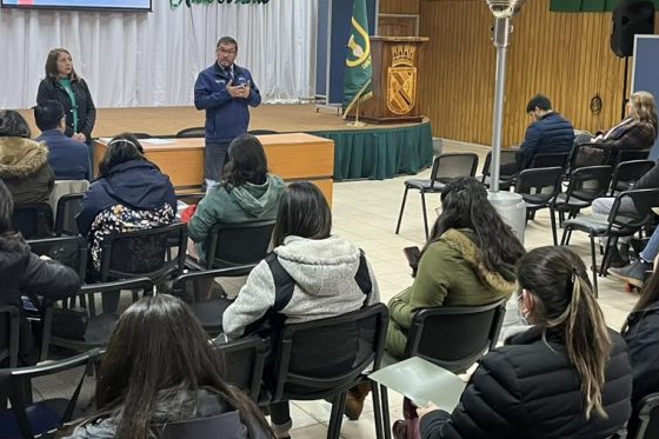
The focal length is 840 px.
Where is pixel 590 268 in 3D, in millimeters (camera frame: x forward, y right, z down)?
(6379, 1963, 369)

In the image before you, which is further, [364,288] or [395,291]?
[395,291]

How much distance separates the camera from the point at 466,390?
2.18 metres

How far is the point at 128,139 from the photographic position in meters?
4.30

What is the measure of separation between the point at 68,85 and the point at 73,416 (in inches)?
167

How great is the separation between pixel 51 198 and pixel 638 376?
129 inches

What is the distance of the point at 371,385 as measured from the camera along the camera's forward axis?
3380mm

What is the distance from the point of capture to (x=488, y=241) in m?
3.23

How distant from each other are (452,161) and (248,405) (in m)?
5.66

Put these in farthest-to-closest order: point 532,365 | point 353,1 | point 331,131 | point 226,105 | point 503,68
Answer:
point 353,1 > point 331,131 > point 226,105 > point 503,68 > point 532,365

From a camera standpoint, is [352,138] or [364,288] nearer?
[364,288]

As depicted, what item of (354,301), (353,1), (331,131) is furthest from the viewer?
(353,1)

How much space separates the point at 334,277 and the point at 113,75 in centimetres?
952

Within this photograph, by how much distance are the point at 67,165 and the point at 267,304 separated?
2.49 meters

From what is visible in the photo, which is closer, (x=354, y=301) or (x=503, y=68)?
(x=354, y=301)

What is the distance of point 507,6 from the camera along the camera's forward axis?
4.65 metres

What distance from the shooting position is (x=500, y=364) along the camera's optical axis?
2.09 meters

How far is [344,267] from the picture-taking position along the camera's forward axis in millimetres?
2927

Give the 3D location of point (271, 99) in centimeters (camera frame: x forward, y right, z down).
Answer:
(1300, -91, -187)

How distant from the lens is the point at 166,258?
4234 mm

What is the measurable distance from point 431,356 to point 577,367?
1255 millimetres

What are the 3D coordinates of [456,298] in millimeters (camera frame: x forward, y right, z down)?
(3237, 484, 300)

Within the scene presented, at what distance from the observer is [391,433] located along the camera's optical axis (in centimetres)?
343
